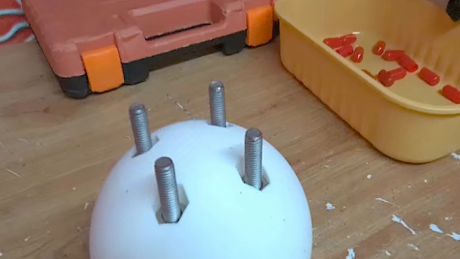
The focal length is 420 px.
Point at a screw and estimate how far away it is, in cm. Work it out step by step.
Pixel: (164, 166)
Opposite edges: (162, 157), (172, 223)
Apparent span = √((172 − 162)² + (223 − 157)²) = 67 px
Physical span ≈ 2.8 cm
Depth = focal length × physical span ÷ apparent span = 420 × 2.8 ÷ 67 = 17.6 cm
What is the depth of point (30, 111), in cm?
41.2
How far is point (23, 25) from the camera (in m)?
0.533
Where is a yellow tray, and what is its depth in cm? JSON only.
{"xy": [404, 117], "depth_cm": 33.5}
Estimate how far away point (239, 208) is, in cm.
18.1
